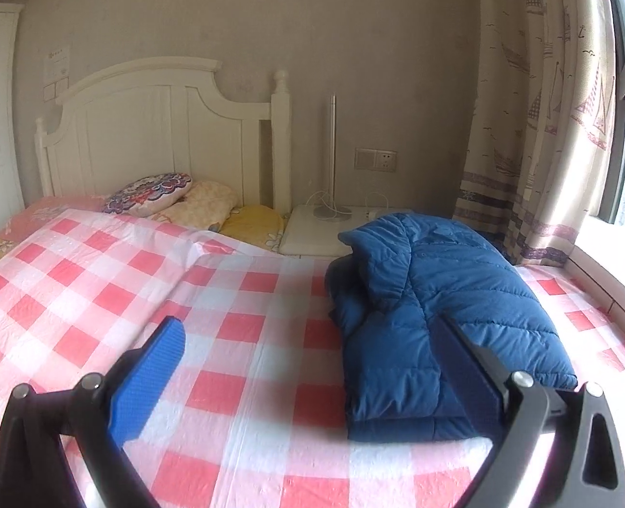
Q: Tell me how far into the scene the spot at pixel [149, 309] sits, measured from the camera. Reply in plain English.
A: I'd say 0.393 meters.
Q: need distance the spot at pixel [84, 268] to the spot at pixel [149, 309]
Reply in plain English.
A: Approximately 0.148 meters.
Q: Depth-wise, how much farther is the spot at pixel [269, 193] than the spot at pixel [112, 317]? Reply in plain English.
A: Depth difference is 0.840 meters.
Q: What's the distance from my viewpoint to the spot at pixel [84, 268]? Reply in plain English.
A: About 0.393 meters from the camera.
